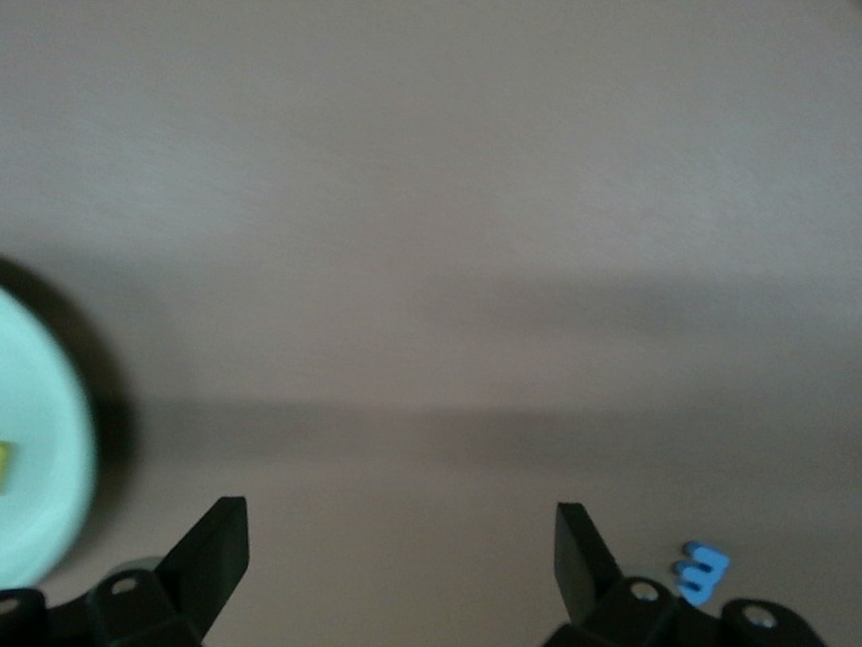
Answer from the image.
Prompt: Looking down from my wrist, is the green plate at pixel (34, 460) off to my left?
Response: Yes

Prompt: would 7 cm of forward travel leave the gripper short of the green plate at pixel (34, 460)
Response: Yes

